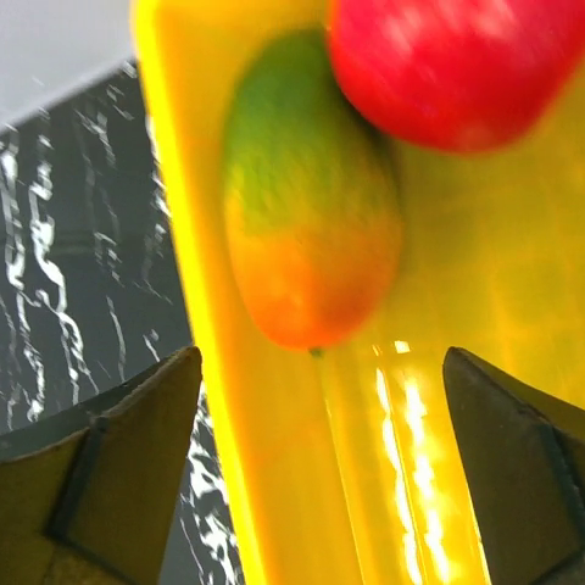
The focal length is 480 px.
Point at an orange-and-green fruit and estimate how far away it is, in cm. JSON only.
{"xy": [312, 212], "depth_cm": 15.1}
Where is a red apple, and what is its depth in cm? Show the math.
Pixel: (456, 76)
Endpoints: (335, 76), (569, 76)
Apparent span = 569 - 335 = 234 px
Physical span: about 6.5 cm
Distance = focal length * physical span / apparent span = 480 * 6.5 / 234 = 13.3 cm
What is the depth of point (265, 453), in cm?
18.1
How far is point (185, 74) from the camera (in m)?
0.179
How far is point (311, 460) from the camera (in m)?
0.204
